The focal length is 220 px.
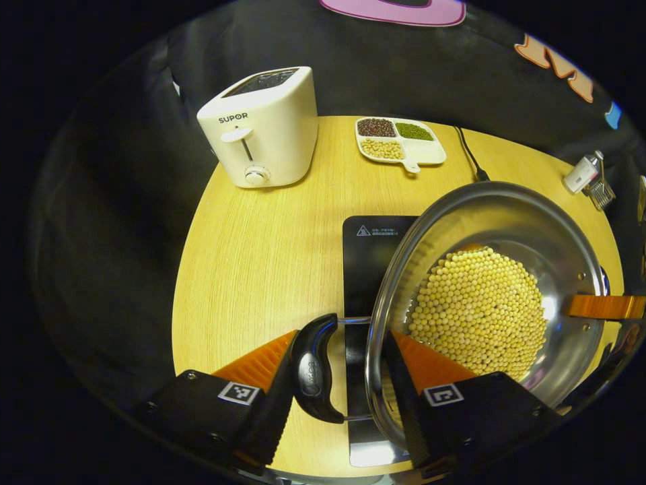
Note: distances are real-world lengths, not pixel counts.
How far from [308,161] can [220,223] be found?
0.541 feet

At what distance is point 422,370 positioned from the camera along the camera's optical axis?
0.079 metres

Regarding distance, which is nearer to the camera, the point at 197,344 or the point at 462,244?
the point at 462,244

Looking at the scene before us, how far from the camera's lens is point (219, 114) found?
176 mm

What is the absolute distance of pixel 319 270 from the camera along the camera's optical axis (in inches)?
9.73

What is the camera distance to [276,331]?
0.218m

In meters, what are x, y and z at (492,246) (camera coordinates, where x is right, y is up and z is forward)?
(0.171, -0.003, 0.169)

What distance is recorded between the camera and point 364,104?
0.352 metres

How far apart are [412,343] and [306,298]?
0.142 m

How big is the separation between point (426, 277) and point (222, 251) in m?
0.249

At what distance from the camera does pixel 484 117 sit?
305 mm

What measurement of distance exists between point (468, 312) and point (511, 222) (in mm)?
107

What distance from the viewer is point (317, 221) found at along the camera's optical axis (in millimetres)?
278

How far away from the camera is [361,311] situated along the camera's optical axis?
175 mm

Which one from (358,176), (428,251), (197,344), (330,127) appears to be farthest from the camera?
(330,127)

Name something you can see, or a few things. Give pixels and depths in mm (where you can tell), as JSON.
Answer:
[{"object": "pot", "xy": [486, 222], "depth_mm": 151}, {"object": "tray", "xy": [430, 151], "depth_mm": 313}, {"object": "cooktop", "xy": [373, 260], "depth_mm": 194}, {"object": "black cord", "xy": [468, 155]}, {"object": "beans", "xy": [481, 313], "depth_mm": 149}, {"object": "bench", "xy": [264, 249], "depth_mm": 266}]

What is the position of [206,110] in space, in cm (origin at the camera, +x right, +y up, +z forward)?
(-14.0, 16.9, 17.4)

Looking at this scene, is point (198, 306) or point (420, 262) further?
point (198, 306)
